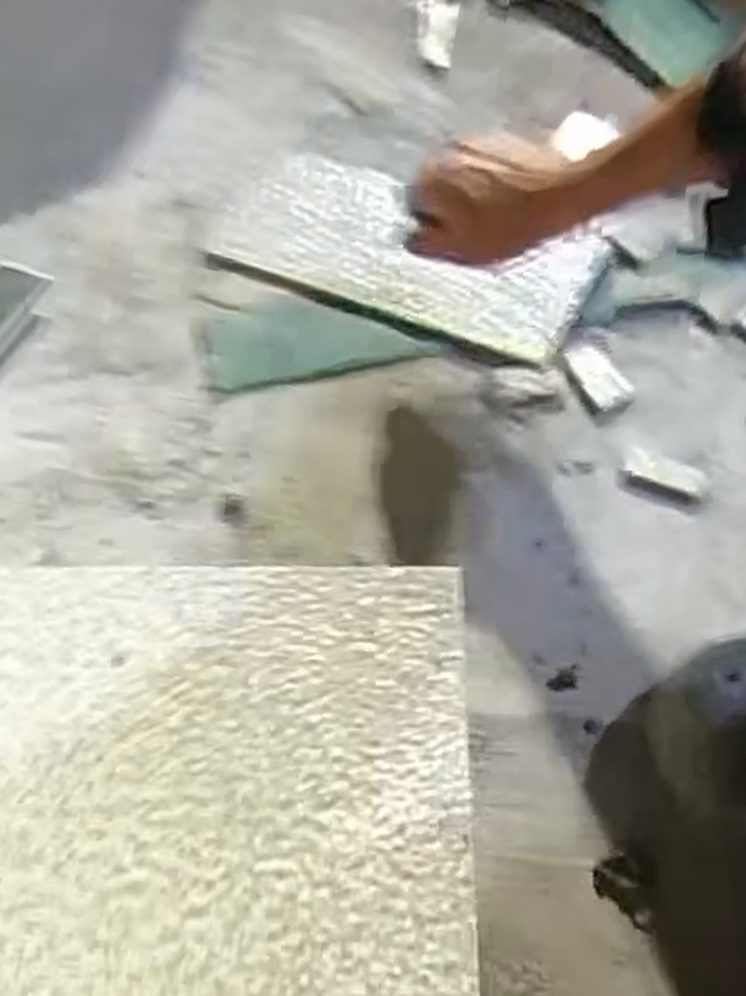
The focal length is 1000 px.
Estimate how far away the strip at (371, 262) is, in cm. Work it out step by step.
Endpoints: (224, 206), (583, 305)
True size ≈ 29.4 cm
Size in the image = √((583 − 224)² + (305 − 206)²) = 372 px
Distance = focal length × true size ÷ size in the image = 1000 × 29.4 ÷ 372 = 79.0 cm
